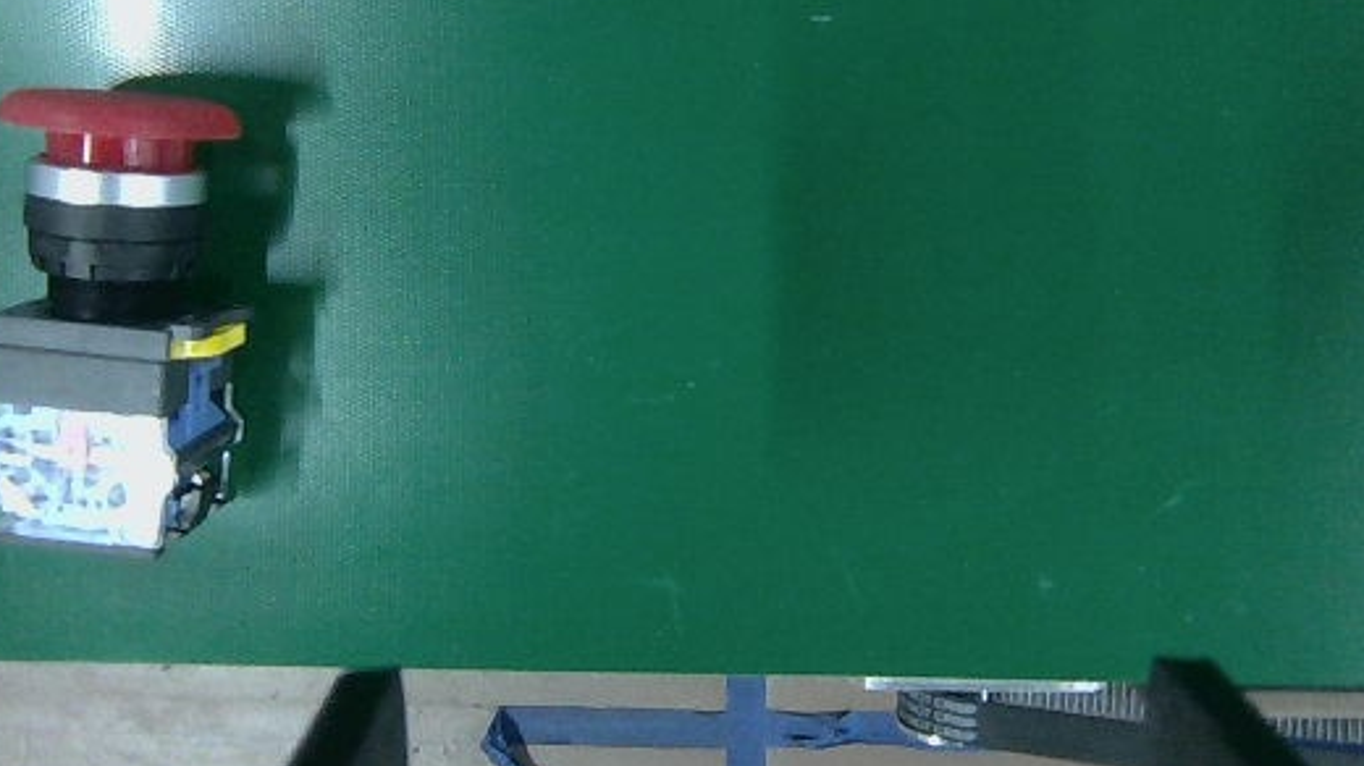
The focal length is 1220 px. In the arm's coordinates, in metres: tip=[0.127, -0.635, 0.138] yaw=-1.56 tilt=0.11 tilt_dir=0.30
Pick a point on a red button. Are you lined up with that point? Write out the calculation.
Red button: at (98, 321)
Going straight down, the gripper lands at: (755, 551)
Error right in the picture ≈ -0.113 m
Error up in the picture ≈ 0.048 m
Picture right, in the arm's axes = (cos(yaw), sin(yaw)) = (cos(-1.56), sin(-1.56)) = (0.011, -1.000)
Picture up, in the arm's axes = (-sin(yaw), cos(yaw)) = (1.000, 0.011)
Move = error right × picture right + error up × picture up = -0.113 × (0.011, -1.000) + 0.048 × (1.000, 0.011) = (0.047, 0.114) m
Target = tip + move = (0.127, -0.635) + (0.047, 0.114) = (0.174, -0.521) m
Length of the move = √(0.047² + 0.114²) = 0.123 m
Lined up (within 0.02 m)? 0.123 ≥ 0.02, so no
